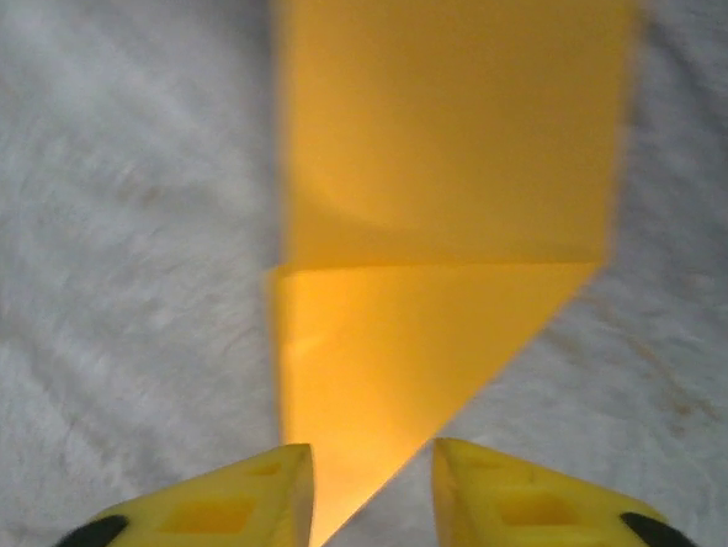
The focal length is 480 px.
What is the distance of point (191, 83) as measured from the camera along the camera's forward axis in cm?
14.9

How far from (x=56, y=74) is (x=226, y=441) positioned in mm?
127

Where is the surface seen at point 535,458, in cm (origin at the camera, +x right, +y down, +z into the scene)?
(5.4, 5.8, 14.9)

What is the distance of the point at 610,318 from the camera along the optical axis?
0.482 ft

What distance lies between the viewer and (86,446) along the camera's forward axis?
0.153m

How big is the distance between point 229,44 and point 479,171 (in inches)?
3.38

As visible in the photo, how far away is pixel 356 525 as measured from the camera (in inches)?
5.93

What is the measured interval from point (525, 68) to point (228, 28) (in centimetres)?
9.1

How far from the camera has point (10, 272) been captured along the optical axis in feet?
0.499

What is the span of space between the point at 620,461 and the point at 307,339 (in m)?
0.105

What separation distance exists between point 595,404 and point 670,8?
123mm

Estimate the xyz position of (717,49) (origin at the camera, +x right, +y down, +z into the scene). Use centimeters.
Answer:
(10.7, -6.8, 14.4)

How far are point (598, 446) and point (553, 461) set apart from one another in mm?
15

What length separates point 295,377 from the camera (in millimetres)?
138

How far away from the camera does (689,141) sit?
0.145m

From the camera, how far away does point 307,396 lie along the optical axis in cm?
13.9

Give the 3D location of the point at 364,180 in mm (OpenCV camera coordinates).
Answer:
(0, -27, 143)

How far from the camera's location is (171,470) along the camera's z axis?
0.498 ft
